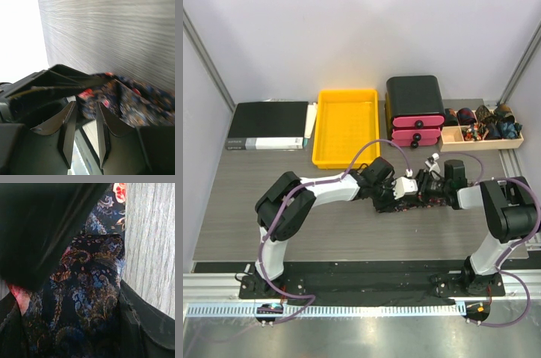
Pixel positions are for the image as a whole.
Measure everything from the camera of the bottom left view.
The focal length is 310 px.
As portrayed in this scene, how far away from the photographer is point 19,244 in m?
0.076

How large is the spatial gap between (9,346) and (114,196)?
78 mm

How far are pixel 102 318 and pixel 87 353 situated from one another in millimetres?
13

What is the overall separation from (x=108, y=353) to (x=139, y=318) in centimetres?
2.6

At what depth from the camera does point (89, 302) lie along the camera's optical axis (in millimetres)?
110

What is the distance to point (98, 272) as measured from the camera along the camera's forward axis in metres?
0.114

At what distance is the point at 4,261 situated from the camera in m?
0.079

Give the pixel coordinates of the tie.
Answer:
(74, 321)

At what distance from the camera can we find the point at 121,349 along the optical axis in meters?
0.105

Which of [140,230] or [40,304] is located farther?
[140,230]

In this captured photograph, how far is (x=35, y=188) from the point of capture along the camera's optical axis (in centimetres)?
6.6

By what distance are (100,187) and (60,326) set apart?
0.200ft

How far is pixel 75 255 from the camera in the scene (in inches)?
4.63

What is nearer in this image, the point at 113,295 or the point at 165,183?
the point at 113,295

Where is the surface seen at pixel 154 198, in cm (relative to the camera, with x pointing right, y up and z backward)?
(3.2, 3.5, -14.5)

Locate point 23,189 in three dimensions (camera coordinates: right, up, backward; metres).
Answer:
(-0.014, 0.018, -0.066)

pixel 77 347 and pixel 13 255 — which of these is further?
pixel 77 347

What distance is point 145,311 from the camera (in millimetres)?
100
